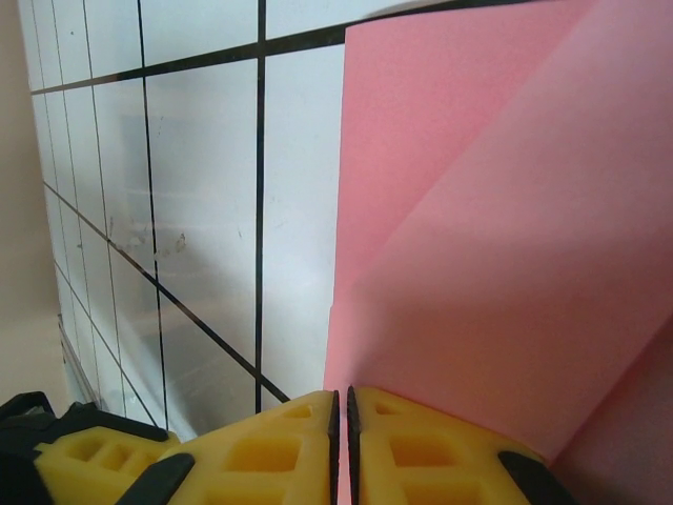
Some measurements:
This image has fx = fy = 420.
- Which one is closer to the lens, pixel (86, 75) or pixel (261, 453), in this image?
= pixel (261, 453)
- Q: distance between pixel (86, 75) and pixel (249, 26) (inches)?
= 8.1
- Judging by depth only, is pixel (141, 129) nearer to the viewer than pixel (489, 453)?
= No
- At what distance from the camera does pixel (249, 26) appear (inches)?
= 4.5
